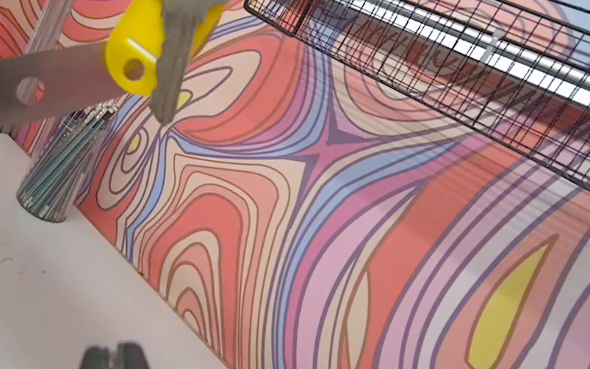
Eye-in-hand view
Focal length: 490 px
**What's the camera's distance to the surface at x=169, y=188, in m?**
It's 0.754 m away.

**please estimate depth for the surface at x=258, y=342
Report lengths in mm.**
Roughly 709 mm from the viewpoint.

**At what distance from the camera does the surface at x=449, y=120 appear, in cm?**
About 65.4 cm from the camera.

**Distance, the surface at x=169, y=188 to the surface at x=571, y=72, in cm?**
It's about 47.7 cm.

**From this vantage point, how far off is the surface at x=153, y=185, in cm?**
That's 76.0 cm.

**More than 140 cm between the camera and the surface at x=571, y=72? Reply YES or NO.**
NO

